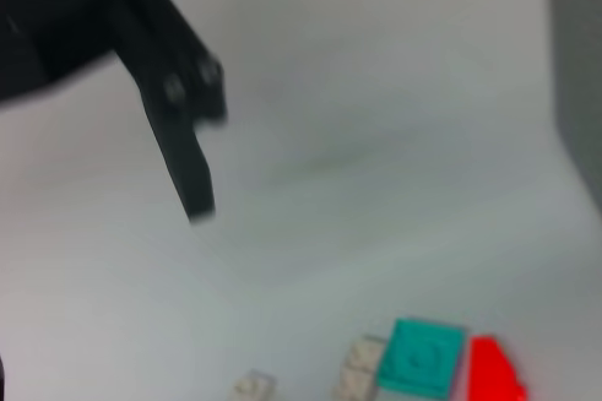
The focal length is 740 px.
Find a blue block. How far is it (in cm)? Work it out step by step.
Pixel: (422, 355)
Opposite edges: (387, 350), (456, 366)
Size in the image = sqrt((456 - 387)**2 + (366 - 350)**2) = 71 px
True size ~ 3.1 cm
Distance from the camera = focal length * true size / size in the image = 740 * 3.1 / 71 = 32.3 cm
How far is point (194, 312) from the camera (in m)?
0.378
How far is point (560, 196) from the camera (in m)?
0.363
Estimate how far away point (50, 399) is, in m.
0.369
